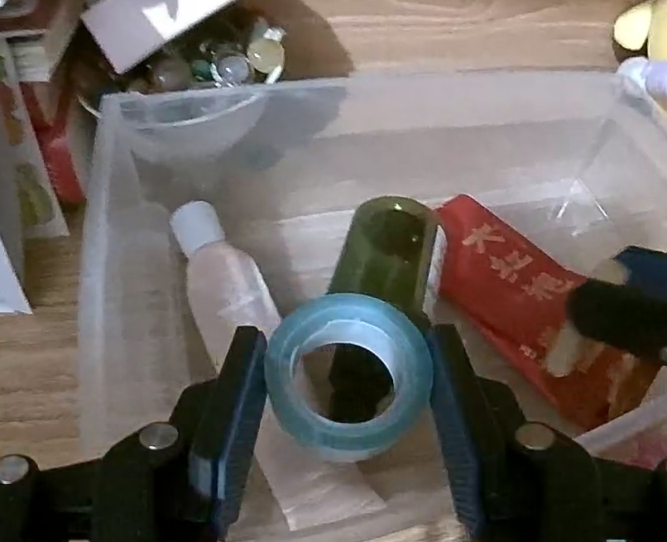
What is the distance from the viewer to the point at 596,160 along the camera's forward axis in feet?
0.87

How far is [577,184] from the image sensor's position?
27.8cm

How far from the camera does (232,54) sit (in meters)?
0.23

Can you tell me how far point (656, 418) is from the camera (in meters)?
0.12

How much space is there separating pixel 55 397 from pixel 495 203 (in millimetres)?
234

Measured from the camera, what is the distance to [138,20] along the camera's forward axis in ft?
0.63

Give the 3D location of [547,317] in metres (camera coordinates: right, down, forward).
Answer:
(0.089, 0.021, 0.200)

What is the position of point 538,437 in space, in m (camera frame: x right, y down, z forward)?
(0.034, 0.029, 0.078)

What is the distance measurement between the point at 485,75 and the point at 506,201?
80 mm

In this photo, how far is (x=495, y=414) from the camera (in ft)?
0.29

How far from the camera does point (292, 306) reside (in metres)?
0.22

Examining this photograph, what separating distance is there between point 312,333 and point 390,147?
0.439 feet

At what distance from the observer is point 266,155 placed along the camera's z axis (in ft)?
0.70

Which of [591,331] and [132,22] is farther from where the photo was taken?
[132,22]

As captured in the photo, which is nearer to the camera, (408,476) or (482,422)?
(482,422)

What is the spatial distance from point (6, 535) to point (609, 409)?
0.19m

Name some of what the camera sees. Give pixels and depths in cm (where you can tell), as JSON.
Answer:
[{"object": "blue tape roll", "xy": [348, 379], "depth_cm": 16.6}, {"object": "clear plastic bin", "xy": [150, 107]}]

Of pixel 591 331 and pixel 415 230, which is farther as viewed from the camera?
pixel 415 230
